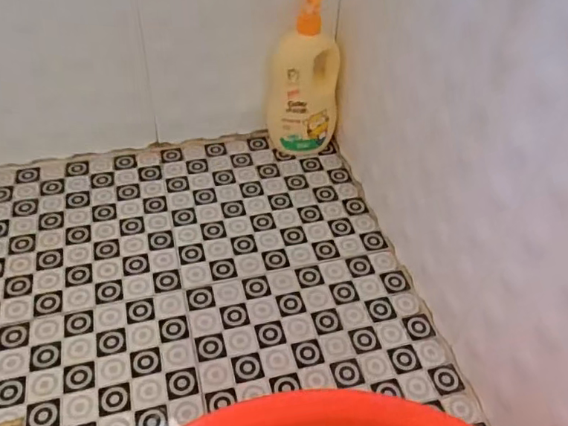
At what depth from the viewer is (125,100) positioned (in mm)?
788

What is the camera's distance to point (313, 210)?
2.568 feet

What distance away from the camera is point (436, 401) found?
23.08 inches

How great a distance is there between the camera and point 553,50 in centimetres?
40.0

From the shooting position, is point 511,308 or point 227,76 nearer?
point 511,308

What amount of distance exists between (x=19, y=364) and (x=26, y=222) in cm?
22.6

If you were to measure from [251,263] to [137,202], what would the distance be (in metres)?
0.202

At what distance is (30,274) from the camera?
687mm

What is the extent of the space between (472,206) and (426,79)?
15.0cm

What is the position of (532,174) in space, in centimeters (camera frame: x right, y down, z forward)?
(20.8, -3.2, 44.3)

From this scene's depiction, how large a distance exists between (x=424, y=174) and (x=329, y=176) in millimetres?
237

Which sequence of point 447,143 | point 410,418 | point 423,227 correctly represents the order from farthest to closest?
point 423,227 > point 447,143 > point 410,418

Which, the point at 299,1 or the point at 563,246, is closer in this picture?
the point at 563,246

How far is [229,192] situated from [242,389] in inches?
12.27

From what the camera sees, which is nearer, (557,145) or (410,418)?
(557,145)

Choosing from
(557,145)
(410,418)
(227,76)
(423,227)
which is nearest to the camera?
(557,145)

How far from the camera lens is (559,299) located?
1.429ft

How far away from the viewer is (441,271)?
2.012 feet

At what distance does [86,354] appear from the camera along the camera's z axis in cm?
60.7

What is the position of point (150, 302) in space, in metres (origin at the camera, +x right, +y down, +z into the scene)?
(-0.164, 0.111, 0.661)

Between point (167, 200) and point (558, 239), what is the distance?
535 millimetres

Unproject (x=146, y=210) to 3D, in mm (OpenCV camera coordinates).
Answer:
(-198, -4, 773)

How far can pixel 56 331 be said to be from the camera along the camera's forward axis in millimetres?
625
